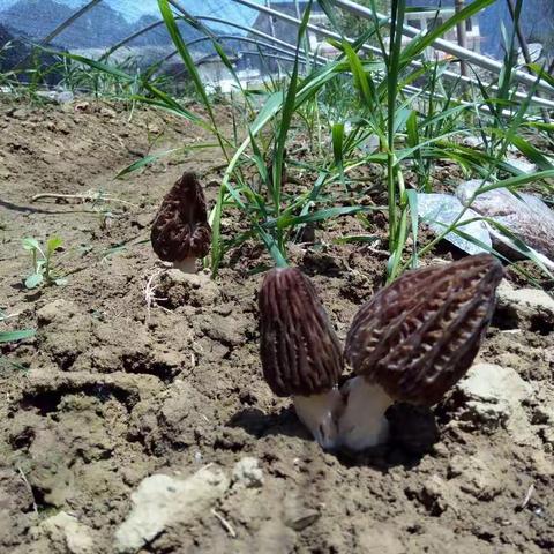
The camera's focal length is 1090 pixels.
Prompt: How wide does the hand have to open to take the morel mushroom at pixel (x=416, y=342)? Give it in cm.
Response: 4.8 centimetres

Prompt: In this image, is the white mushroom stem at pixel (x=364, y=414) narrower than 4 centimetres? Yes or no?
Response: Yes

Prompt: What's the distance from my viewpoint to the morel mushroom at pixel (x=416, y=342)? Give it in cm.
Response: 43.8 centimetres

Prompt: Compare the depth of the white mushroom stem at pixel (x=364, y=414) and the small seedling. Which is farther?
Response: The small seedling

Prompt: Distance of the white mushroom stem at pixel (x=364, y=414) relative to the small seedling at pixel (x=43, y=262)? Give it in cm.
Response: 27.0 centimetres

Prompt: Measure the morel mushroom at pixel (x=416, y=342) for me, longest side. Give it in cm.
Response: 9.3 centimetres

